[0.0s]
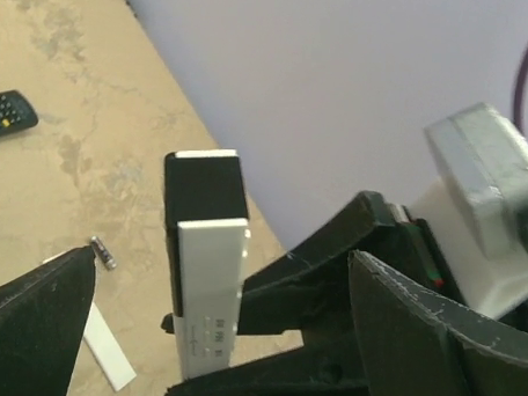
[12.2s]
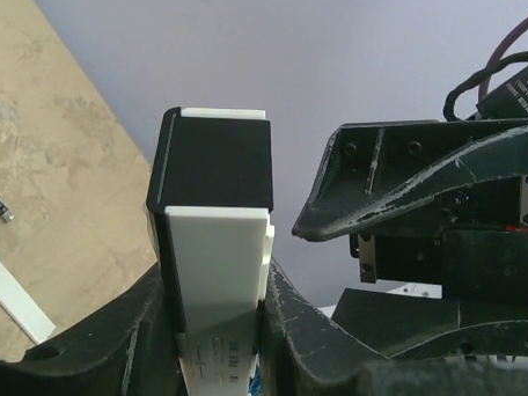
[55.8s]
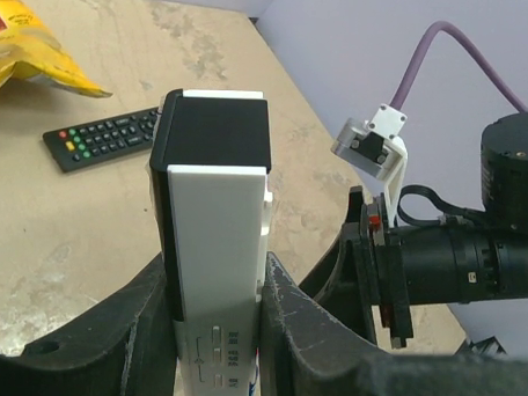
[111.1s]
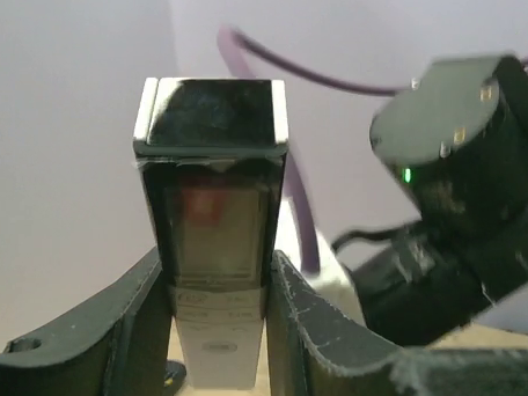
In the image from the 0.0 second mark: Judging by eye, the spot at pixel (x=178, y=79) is 33.3 inches from the camera.
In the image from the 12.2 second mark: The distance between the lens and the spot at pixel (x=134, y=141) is 31.2 inches.
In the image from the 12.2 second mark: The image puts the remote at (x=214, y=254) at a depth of 3.5 inches.
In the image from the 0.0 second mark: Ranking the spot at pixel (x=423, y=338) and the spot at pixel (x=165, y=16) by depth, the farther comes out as the spot at pixel (x=165, y=16).
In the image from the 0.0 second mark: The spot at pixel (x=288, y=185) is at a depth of 31.1 inches.
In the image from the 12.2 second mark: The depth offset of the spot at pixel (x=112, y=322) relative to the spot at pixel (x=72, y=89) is -22.6 inches.
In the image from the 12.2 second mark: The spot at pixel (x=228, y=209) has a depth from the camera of 3.2 inches.
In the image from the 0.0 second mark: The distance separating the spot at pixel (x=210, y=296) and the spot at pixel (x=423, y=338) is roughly 2.9 inches.
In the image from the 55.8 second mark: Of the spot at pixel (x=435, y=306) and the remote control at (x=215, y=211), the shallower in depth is the remote control at (x=215, y=211).
